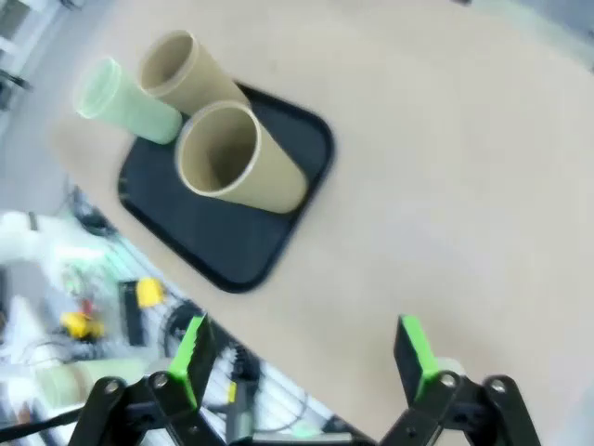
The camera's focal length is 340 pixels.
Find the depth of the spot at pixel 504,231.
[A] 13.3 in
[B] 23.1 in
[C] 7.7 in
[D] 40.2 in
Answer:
[A]
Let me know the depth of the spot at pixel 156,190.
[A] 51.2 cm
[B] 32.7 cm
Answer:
[A]
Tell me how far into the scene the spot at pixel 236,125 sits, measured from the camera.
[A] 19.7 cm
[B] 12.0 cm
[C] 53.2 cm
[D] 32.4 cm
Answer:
[D]
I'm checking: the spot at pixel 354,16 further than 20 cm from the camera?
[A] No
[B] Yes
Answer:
[B]
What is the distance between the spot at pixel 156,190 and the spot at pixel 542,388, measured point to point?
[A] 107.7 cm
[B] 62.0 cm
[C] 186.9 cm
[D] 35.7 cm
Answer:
[B]
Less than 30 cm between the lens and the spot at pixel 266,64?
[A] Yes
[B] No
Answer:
[B]
